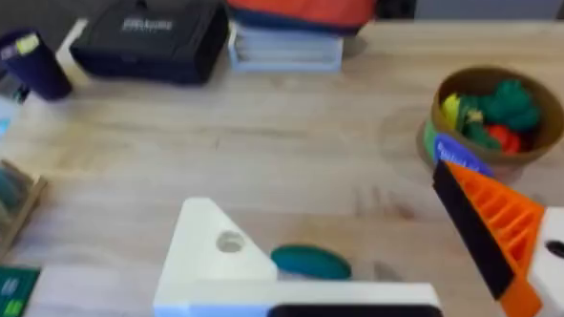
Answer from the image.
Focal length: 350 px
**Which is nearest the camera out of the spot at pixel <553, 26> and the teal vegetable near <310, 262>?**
the teal vegetable near <310, 262>

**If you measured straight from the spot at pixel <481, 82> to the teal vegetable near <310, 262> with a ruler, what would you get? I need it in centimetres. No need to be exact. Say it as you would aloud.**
thirty-two centimetres

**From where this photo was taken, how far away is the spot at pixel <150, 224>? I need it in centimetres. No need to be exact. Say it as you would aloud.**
forty-five centimetres

